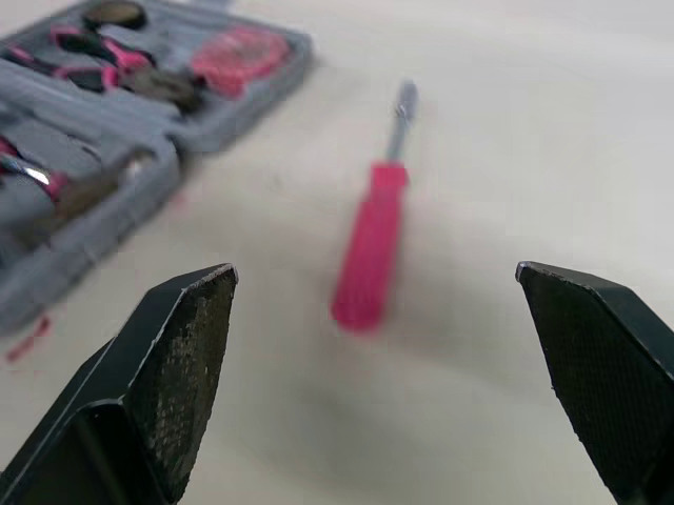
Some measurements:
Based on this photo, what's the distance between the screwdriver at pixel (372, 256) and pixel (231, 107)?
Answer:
Roughly 13 cm
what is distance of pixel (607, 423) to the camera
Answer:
Roughly 7 cm
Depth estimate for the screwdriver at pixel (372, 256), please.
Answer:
Roughly 17 cm
